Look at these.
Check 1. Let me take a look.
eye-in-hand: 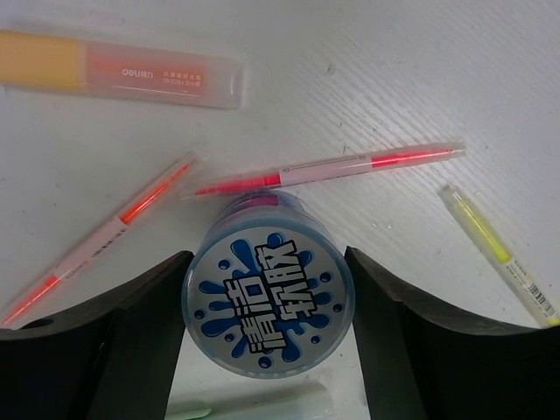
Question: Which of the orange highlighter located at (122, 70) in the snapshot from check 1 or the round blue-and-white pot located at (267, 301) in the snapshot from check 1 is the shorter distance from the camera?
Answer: the round blue-and-white pot

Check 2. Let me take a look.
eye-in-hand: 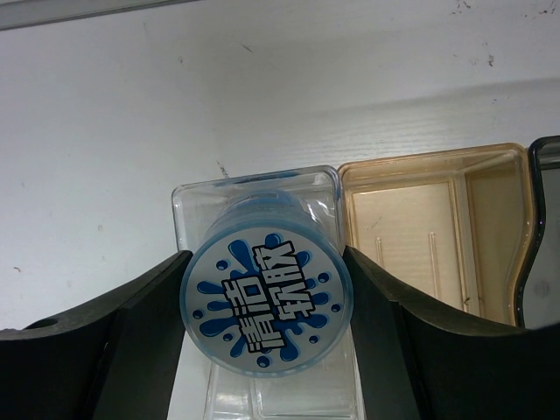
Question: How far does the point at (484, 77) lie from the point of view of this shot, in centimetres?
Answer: 20.8cm

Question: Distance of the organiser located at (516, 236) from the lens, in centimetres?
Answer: 15.4cm

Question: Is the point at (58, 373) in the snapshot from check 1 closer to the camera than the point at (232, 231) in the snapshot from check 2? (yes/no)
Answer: yes

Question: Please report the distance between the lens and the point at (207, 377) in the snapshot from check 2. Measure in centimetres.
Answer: 23.3cm

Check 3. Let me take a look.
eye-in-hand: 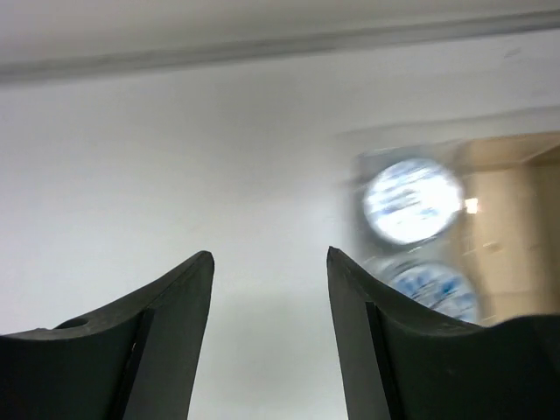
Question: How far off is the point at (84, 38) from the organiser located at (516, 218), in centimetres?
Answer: 46.7cm

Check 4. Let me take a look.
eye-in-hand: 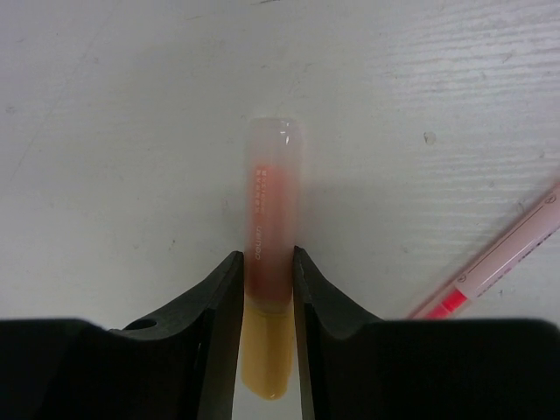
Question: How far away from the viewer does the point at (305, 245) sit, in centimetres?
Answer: 15.3cm

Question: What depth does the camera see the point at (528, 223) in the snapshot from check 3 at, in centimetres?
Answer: 30.4cm

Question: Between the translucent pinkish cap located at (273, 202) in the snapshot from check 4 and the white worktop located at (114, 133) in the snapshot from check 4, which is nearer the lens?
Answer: the translucent pinkish cap

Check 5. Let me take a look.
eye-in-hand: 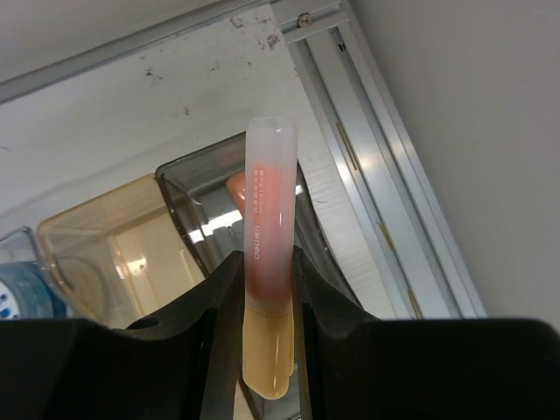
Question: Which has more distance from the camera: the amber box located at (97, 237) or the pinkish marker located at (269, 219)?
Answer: the amber box

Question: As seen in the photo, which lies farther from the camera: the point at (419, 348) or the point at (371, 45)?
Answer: the point at (371, 45)

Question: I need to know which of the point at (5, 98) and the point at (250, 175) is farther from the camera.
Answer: the point at (5, 98)

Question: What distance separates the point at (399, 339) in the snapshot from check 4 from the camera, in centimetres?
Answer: 3.3cm

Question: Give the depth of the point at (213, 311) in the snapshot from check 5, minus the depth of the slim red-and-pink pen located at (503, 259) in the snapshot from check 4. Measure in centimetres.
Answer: -5.0cm

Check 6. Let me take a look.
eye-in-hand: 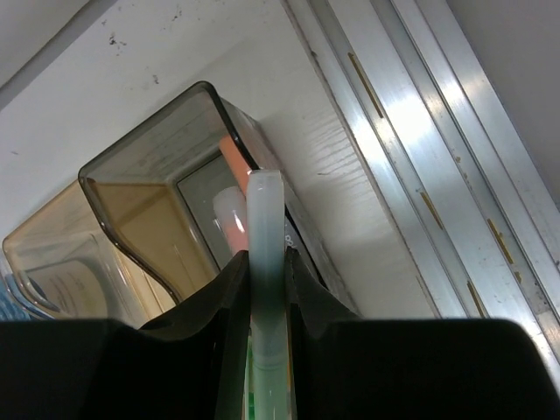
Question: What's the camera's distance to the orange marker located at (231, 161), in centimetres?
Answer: 19.4cm

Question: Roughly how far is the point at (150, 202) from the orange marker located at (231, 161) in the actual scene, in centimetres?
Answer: 5.4cm

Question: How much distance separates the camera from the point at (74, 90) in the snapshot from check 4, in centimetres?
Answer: 17.2cm

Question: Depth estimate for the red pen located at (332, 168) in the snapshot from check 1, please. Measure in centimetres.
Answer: 18.3cm

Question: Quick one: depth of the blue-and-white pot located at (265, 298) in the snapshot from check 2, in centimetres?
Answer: 11.7cm

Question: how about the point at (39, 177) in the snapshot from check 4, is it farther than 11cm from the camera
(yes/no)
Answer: yes

